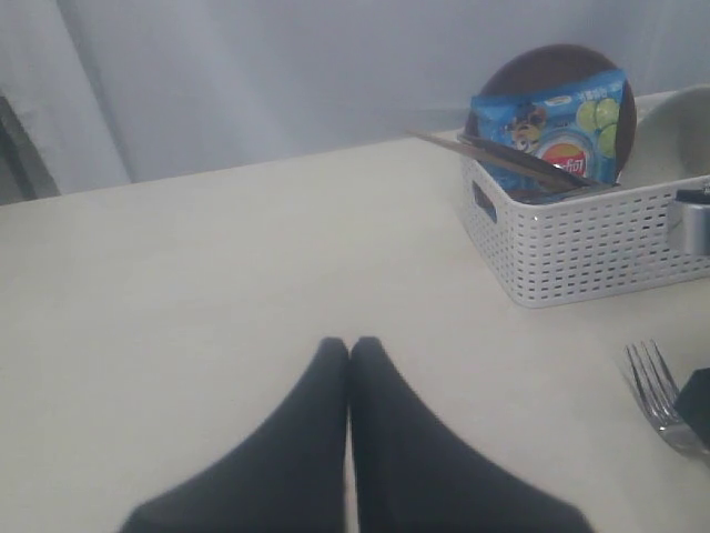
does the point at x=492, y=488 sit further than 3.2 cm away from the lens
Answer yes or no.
yes

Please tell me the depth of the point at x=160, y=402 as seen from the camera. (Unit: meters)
approximately 0.367 m

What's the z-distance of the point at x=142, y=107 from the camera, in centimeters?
approximately 75.2 cm

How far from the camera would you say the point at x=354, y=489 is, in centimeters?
approximately 9.7 cm

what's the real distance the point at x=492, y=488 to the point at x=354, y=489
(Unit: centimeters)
approximately 4.3 cm

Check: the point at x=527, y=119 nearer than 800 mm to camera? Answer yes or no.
yes

